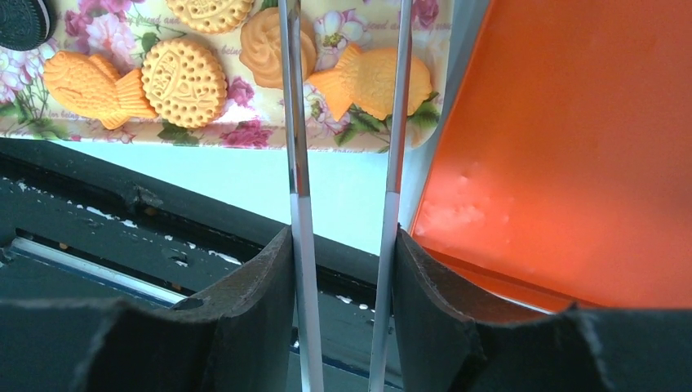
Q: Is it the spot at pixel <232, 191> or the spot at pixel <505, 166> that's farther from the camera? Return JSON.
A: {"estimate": "spot at pixel <232, 191>"}
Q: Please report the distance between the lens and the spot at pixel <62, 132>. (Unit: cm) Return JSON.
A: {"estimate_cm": 21.7}
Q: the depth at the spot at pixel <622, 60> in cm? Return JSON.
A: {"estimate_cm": 17.4}
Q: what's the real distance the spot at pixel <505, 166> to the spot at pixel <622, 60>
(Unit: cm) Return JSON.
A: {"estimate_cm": 7.4}
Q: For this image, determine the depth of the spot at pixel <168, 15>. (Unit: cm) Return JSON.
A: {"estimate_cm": 19.1}
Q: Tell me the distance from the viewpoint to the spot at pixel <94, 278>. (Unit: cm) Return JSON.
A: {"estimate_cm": 27.1}
